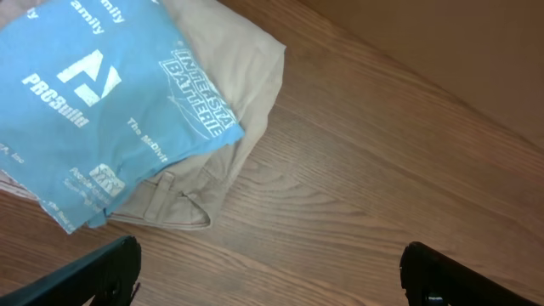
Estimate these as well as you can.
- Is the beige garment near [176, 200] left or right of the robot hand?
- Left.
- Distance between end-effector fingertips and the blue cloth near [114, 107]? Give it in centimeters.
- 23.7 centimetres.
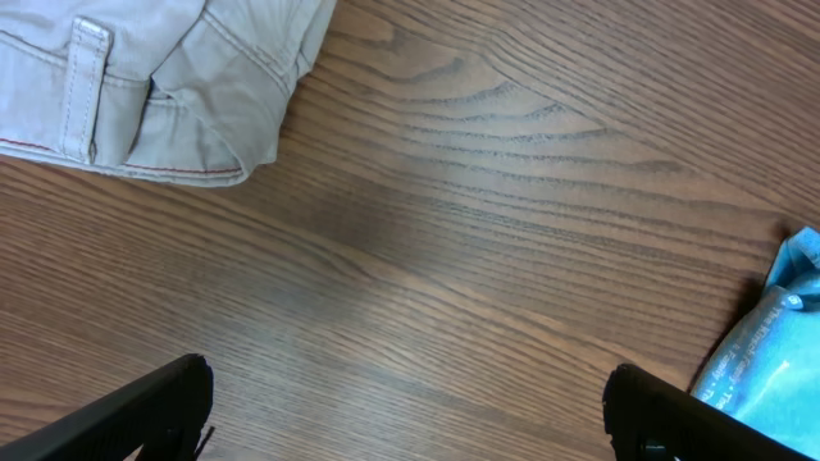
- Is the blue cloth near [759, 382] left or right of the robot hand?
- Right.
